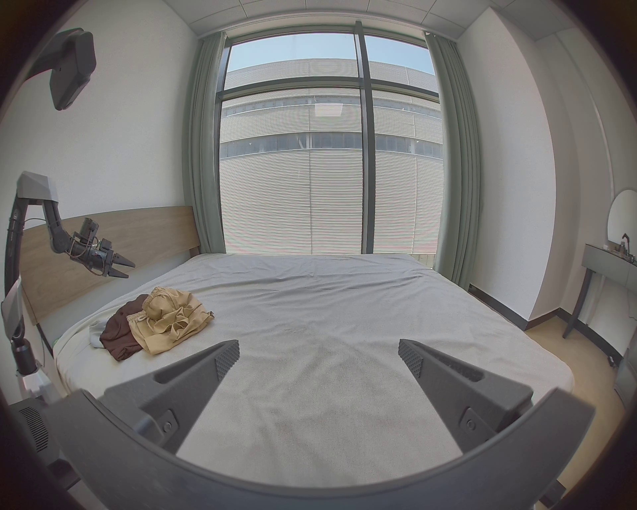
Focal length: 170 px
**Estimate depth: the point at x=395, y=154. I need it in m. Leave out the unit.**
1.304

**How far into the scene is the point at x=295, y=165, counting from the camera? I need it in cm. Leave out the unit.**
144.9

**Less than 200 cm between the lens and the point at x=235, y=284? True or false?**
true

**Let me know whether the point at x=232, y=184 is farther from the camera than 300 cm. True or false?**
false

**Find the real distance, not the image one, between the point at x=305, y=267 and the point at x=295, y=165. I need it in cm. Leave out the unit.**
95.0

